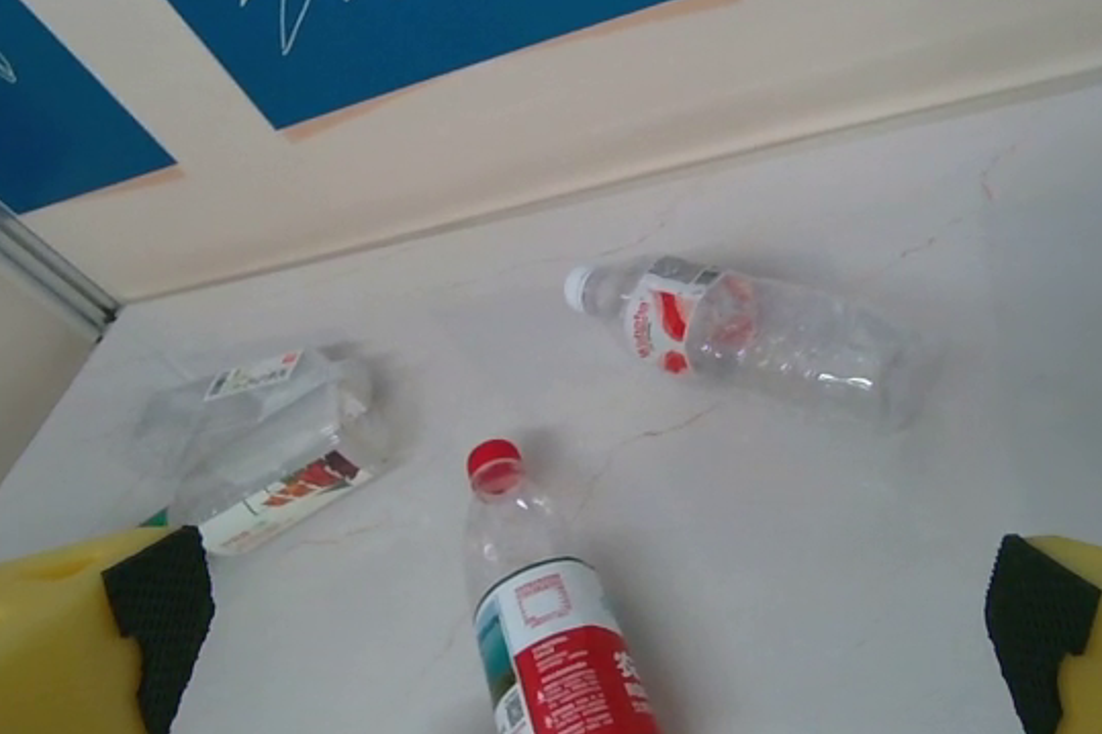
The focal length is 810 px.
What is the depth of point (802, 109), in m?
0.602
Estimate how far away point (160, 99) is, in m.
0.693
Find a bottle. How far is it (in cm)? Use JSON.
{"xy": [571, 704], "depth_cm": 32.6}
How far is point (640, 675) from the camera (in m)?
0.383
